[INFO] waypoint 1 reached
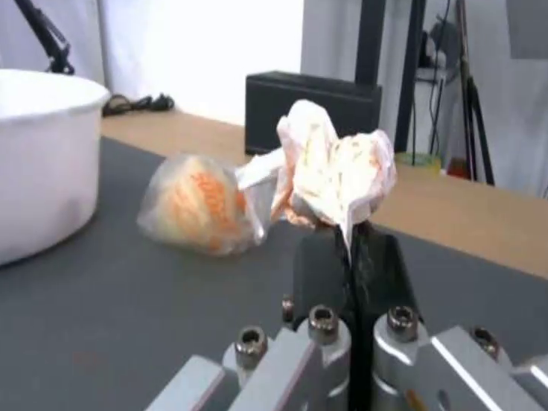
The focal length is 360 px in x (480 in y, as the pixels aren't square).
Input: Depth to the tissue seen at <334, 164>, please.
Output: Approx. 139 mm.
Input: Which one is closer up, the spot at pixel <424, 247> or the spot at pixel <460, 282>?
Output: The spot at pixel <460, 282>.
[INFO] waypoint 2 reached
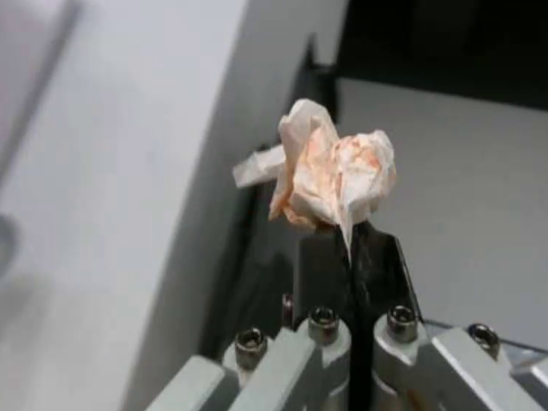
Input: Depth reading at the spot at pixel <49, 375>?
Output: Approx. 818 mm.
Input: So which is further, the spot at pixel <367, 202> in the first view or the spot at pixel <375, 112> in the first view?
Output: The spot at pixel <375, 112> in the first view.
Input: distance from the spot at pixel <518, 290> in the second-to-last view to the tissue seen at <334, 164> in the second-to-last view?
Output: Approx. 271 mm.
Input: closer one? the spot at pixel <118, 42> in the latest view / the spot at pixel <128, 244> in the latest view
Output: The spot at pixel <128, 244> in the latest view.
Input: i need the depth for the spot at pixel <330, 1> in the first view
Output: Approx. 736 mm.
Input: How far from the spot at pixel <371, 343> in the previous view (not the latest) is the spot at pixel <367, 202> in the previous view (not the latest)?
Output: Approx. 45 mm.
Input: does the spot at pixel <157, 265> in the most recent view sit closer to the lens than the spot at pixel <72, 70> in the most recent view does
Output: Yes.
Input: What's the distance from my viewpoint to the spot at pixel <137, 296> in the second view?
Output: Approx. 821 mm.
